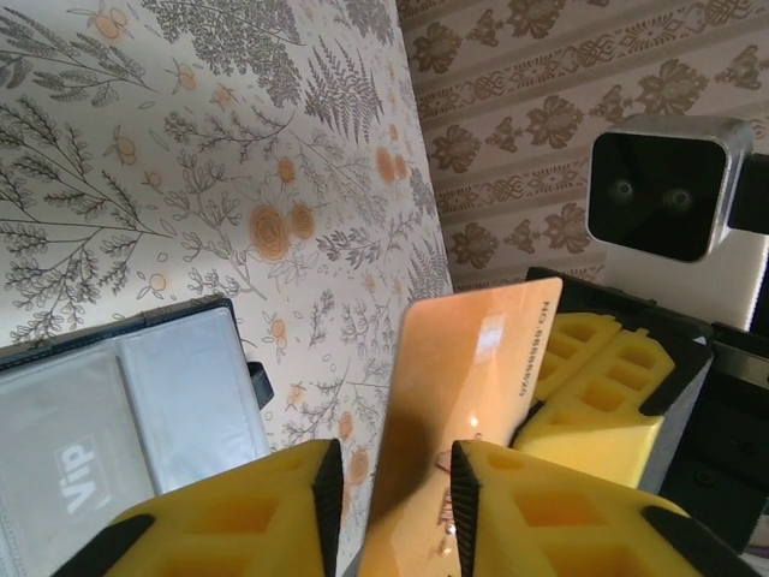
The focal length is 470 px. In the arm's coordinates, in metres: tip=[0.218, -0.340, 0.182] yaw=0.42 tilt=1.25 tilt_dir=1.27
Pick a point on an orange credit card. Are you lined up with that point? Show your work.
Orange credit card: pixel (471, 348)
Where the gripper would land, going straight down: (397, 460)
Gap right in the image ≈ -0.002 m
Gap up in the image ≈ 0.021 m
Image right, in the arm's axes = (cos(yaw), sin(yaw)) = (cos(0.42), sin(0.42)) = (0.913, 0.408)
Image up, in the arm's axes = (-sin(yaw), cos(yaw)) = (-0.408, 0.913)
Move = gap right × image right + gap up × image up = -0.002 × (0.913, 0.408) + 0.021 × (-0.408, 0.913) = (-0.010, 0.018) m
New position = tip + move = (0.218, -0.340) + (-0.010, 0.018) = (0.208, -0.322) m
Distance to move = √((-0.010)² + 0.018²) = 0.021 m
Lined up (within 0.02 m)? 0.021 ≥ 0.02, so no
